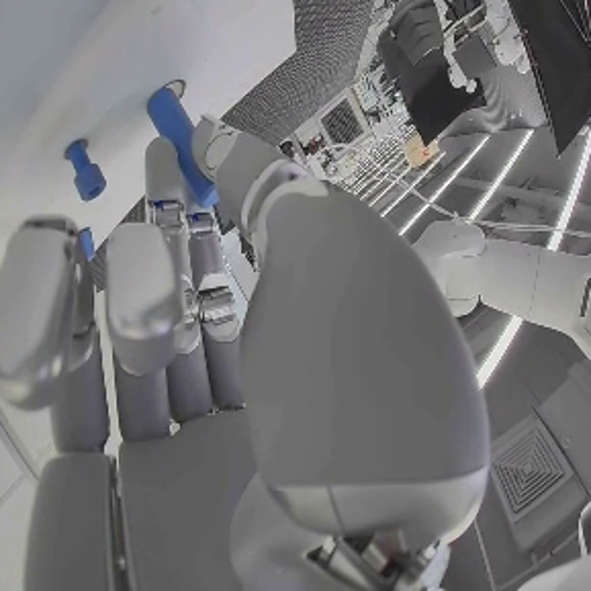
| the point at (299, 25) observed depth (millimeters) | 158 |
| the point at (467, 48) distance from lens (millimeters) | 1476 |
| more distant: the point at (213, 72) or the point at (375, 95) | point at (375, 95) |
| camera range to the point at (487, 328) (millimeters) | 3067 |
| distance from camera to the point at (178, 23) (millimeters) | 76 |
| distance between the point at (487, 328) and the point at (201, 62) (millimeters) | 3878 |
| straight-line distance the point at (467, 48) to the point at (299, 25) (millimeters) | 2224 |
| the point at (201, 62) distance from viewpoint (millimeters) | 110 |
